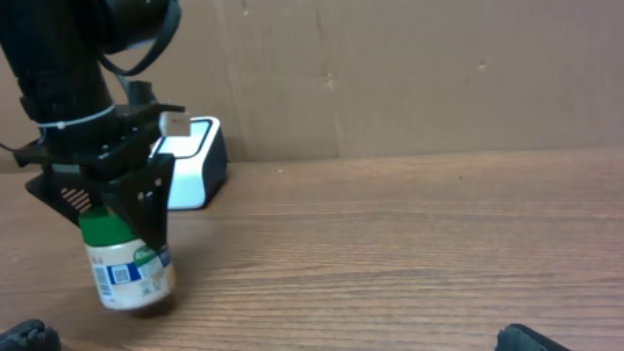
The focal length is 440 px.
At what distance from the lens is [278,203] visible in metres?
0.553

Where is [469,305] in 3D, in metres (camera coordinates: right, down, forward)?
(0.122, 0.101, 0.349)

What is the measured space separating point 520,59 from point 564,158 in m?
0.130

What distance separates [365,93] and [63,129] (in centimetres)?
39.9

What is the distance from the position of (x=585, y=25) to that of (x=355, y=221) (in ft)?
1.093

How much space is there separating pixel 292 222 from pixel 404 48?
261 millimetres

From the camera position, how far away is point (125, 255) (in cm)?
33.9

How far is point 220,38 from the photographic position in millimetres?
622

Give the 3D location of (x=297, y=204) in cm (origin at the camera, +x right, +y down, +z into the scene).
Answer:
(-1.9, 3.6, 54.2)

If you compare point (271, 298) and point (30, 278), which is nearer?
point (271, 298)

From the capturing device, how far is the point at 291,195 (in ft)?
1.863

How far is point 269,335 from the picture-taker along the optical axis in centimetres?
35.0

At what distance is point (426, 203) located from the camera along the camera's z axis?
1.637 ft

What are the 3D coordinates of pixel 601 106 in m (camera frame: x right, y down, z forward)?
(0.339, -0.080, 0.537)

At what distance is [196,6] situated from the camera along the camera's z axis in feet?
1.999

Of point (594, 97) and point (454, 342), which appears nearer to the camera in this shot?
point (454, 342)

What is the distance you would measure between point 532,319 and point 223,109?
499 mm

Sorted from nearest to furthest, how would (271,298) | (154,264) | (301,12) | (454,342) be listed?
(454,342)
(154,264)
(271,298)
(301,12)

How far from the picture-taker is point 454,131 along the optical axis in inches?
23.43

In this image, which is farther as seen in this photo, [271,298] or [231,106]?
[231,106]

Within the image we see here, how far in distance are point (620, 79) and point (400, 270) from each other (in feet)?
1.155

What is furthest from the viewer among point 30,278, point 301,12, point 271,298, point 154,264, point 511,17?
point 301,12

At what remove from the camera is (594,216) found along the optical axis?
42.9cm
